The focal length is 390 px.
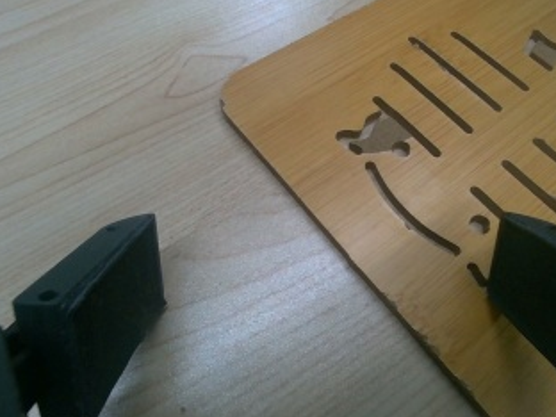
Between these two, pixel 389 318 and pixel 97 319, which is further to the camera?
pixel 389 318

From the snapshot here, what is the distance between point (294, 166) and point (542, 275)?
68mm

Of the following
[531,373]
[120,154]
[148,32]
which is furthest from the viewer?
[148,32]

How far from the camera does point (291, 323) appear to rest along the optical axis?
0.098 m

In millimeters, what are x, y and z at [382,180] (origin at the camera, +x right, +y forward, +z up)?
(31, 114, 8)

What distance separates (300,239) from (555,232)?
59 millimetres

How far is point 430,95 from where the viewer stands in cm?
12.7

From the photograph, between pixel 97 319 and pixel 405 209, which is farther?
pixel 405 209

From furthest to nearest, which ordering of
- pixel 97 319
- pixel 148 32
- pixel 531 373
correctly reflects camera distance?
pixel 148 32 → pixel 531 373 → pixel 97 319

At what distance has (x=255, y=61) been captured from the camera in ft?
0.437

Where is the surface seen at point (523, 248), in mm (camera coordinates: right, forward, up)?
(50, 77, -8)

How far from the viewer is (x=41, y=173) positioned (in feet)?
0.378

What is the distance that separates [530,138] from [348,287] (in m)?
0.078

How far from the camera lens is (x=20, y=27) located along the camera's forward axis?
14.1 centimetres

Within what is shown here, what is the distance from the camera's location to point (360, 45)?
0.451 feet

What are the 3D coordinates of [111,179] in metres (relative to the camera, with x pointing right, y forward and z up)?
(-0.049, 0.115, 0.009)

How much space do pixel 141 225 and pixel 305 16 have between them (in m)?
0.109

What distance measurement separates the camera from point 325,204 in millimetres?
111

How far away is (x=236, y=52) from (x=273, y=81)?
0.068 ft

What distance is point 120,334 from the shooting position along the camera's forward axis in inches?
2.79

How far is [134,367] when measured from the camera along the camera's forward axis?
3.66 inches

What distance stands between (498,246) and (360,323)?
0.038 metres

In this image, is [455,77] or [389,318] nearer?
[389,318]
